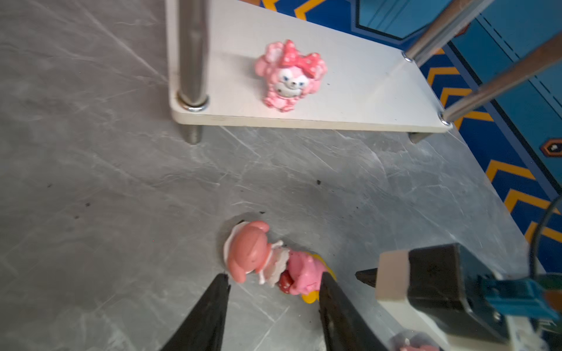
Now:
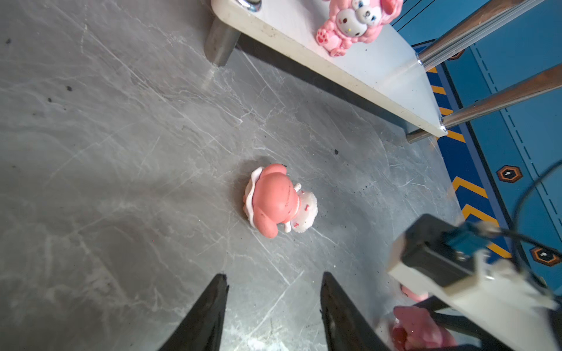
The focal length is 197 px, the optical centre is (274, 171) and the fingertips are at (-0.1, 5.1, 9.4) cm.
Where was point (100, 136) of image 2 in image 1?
[110, 233]
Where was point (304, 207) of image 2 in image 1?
[276, 260]
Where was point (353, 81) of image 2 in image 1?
[313, 123]
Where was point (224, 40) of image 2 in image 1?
[191, 128]
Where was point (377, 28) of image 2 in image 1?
[311, 85]
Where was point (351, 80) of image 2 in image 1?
[311, 123]
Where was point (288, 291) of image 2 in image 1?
[273, 328]
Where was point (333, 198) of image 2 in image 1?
[318, 229]
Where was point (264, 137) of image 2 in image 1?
[241, 191]
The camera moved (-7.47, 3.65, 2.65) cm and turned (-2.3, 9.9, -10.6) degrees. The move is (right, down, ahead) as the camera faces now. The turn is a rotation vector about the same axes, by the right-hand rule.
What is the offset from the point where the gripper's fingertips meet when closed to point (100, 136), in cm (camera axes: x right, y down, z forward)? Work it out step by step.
Same point in image 1: (110, 233)
Lens distortion: small
Corrected for the turn = (110, 233) rotated by (2.3, -9.9, 10.6) degrees = (34, 195)
Shift in x = 34 - 100 = -66 px
Pixels from centre = 34 - 274 = -240 px
Depth = (focal length · move right - pixels from centre · move ahead) / shift = (197 · (-7.47) - (-240) · 2.65) / (-66) = (-1471.59 - (-636)) / (-66) = -835.59 / (-66) = 12.7 cm
Right of the camera = (x - centre x) · depth / focal length = (100 - 274) · 12.7 / 197 = -11.2 cm
Down from the camera = (y - centre y) · depth / focal length = (136 - 171) · 12.7 / 197 = -2.3 cm
From the fingertips = (right, down, depth) - fingertips = (-11.2, -2.3, 12.7) - (-0.1, 5.1, 9.4) = (-11.1, -7.4, 3.3) cm
Between the fingers? no
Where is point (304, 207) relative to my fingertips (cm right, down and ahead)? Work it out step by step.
Same point in image 1: (276, 260)
Lens distortion: small
Corrected for the turn = (276, 260) rotated by (2.3, -9.9, 10.6) degrees = (226, 248)
Shift in x = 226 - 304 = -78 px
Pixels from centre = 226 - 274 = -48 px
Depth = (focal length · move right - pixels from centre · move ahead) / shift = (197 · (-7.47) - (-48) · 2.65) / (-78) = (-1471.59 - (-127.2)) / (-78) = -1344.39 / (-78) = 17.2 cm
Right of the camera ≈ 2.7 cm
Down from the camera ≈ 2.9 cm
From the fingertips = (right, down, depth) - fingertips = (2.7, 2.9, 17.2) - (-0.1, 5.1, 9.4) = (2.8, -2.2, 7.8) cm
Between the fingers? no
